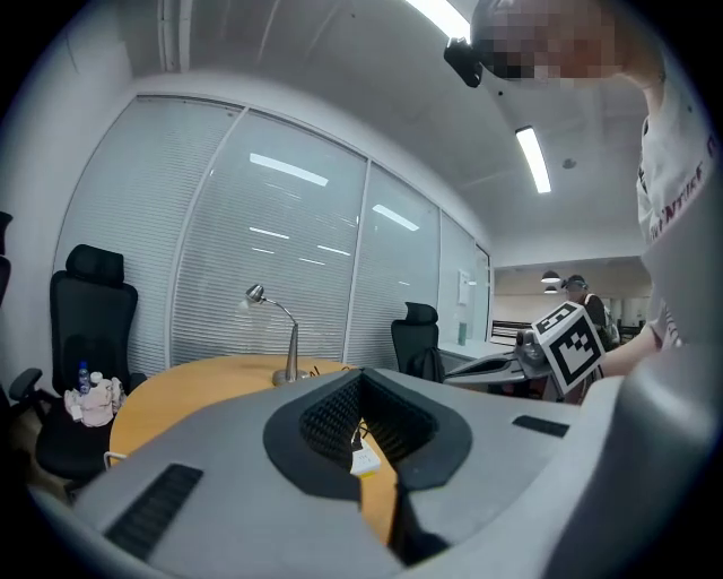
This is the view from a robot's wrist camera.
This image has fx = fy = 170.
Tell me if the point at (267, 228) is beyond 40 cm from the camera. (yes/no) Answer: Yes
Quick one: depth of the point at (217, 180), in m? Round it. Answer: It's 0.73 m away.
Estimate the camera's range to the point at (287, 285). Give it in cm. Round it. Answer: Looks like 97 cm.
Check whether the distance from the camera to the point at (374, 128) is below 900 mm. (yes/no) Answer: No
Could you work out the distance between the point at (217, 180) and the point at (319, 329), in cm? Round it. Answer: Close to 113 cm.
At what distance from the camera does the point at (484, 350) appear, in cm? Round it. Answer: About 147 cm from the camera.
